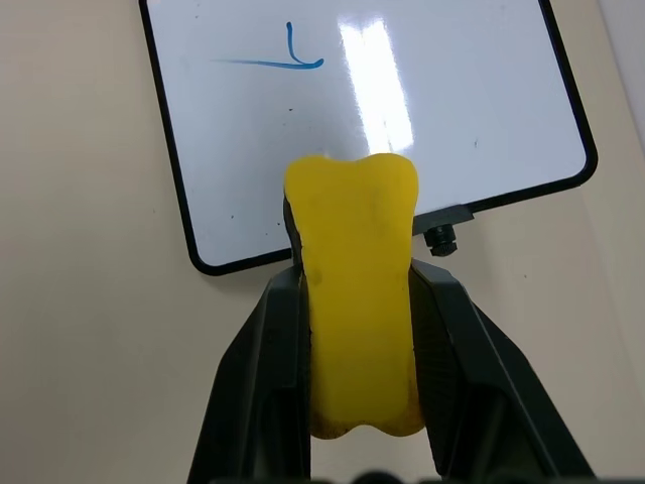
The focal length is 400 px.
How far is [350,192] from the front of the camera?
0.297 feet

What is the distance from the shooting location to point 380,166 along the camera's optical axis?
0.093 m

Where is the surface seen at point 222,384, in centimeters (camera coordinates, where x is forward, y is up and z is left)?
(6.3, -2.3, 1.5)

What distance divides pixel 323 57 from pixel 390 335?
122mm

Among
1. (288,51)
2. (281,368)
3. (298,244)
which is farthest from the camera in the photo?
(288,51)

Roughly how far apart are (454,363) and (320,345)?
0.090ft

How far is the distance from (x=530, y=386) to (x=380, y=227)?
0.138 ft

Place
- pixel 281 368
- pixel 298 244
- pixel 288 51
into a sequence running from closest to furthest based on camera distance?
pixel 281 368 → pixel 298 244 → pixel 288 51

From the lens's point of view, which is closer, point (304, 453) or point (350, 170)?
point (304, 453)

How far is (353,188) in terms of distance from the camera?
0.091 meters

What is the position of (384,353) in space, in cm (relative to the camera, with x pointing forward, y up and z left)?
(8.0, -2.2, -1.3)

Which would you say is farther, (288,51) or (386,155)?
(288,51)

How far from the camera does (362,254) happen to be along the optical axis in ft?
0.284

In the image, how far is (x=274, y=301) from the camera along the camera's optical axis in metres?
0.075

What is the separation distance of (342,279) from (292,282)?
1.1 cm

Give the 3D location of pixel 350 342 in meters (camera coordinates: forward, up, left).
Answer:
(0.081, -0.020, -0.007)

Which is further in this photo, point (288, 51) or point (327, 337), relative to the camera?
point (288, 51)

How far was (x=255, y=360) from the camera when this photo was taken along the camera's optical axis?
0.212 feet

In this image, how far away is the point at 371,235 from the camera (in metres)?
0.088

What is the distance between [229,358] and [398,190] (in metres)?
0.052

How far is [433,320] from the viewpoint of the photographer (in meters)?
0.072

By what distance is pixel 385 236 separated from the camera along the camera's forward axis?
3.47 inches
